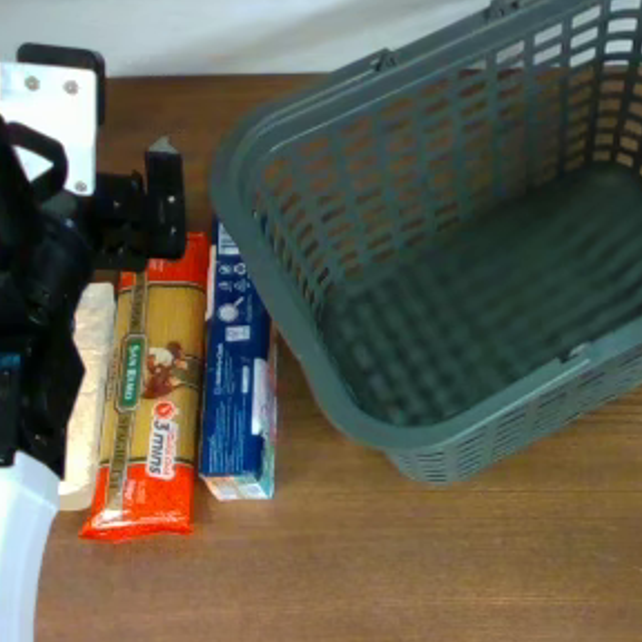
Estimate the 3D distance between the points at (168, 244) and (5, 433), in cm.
22.3
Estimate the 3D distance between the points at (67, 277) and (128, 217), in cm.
7.4
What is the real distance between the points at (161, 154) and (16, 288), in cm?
15.9
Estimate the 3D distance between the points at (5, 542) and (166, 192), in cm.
25.8
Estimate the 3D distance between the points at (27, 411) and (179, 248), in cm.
20.7
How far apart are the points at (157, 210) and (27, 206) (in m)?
0.130
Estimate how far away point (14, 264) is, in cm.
49.4
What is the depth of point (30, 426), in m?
0.459
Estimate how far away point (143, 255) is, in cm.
61.9
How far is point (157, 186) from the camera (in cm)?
61.7
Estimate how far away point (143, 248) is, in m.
0.618
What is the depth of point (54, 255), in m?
0.538
